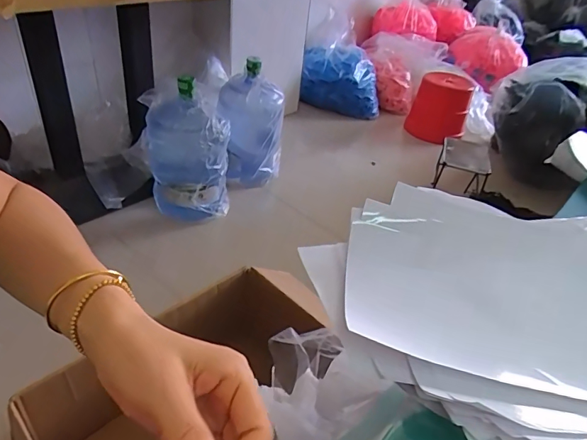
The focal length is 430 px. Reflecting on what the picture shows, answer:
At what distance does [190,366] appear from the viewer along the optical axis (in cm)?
24.0

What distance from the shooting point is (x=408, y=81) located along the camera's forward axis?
249.5cm

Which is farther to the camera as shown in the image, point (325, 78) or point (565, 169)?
point (325, 78)

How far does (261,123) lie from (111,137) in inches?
21.70

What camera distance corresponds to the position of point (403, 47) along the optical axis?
2622mm

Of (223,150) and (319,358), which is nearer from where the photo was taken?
(319,358)

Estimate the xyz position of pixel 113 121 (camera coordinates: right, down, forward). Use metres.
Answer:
(-0.664, -0.363, 1.592)

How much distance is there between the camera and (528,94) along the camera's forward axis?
5.798 feet

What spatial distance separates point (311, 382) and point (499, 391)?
0.401m

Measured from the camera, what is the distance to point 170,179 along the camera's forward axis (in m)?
1.435

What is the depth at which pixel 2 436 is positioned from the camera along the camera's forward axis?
715 mm

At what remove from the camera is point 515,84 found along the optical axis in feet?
5.955

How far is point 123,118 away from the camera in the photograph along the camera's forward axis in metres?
1.596

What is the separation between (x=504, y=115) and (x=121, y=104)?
1583 mm

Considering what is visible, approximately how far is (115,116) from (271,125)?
57.2 cm

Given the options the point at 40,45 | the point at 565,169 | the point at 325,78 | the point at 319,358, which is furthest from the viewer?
the point at 325,78

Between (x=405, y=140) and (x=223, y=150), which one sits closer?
(x=223, y=150)

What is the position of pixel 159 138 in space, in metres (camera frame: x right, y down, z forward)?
(-0.426, -0.259, 1.375)

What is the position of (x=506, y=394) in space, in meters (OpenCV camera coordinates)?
(0.133, 0.109, 0.270)

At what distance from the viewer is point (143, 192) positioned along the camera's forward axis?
161.0cm

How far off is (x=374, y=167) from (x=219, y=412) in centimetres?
201.3

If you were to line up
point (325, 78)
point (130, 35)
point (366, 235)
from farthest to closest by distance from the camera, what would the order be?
point (325, 78), point (130, 35), point (366, 235)

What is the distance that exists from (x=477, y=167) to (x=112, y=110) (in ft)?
4.484
